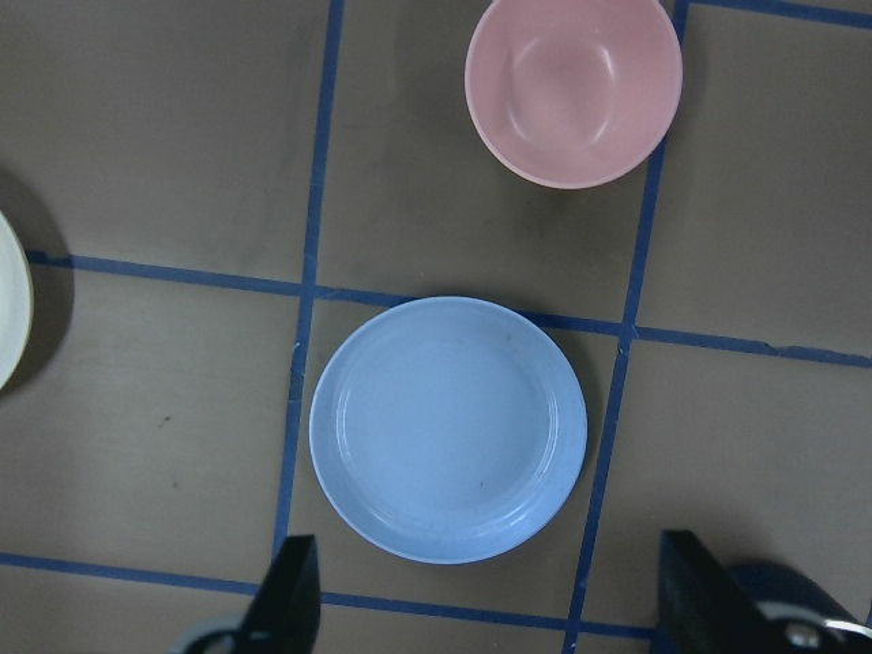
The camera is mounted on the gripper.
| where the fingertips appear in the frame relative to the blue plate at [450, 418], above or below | Below. |
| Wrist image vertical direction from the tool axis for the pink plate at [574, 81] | Up. |
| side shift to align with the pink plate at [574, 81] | Right 81 mm. |
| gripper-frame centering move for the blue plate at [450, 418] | Left 4 mm, down 47 mm. |
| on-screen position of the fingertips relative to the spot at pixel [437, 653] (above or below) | Above. |
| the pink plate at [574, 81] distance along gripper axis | 301 mm. |
